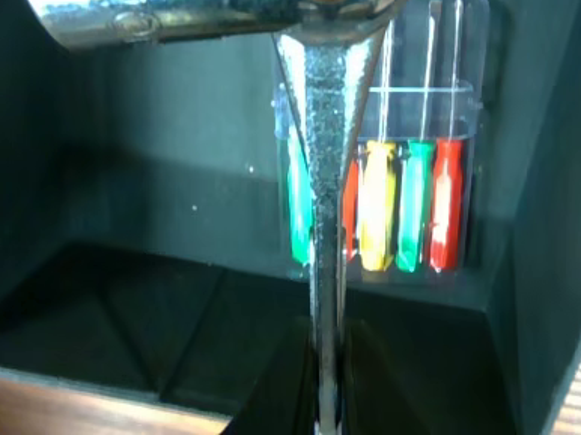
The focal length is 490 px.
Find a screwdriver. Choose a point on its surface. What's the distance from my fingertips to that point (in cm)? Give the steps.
Where the fingertips would meet: at (328, 341), depth ≈ 9.5 cm
Screwdriver: at (416, 166), depth ≈ 18.6 cm
Forward = object depth - fingertip depth = 18.6 - 9.5 = 9.1 cm
Right of the fingertips ≈ 3.3 cm
Down from the fingertips ≈ -3.3 cm
Distance = √(forward² + right² + down²) = √(9.1² + 3.3² + (-3.3)²) = 10.2 cm
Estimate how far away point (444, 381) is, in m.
0.175
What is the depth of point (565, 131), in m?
0.162
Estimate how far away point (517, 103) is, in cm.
18.2
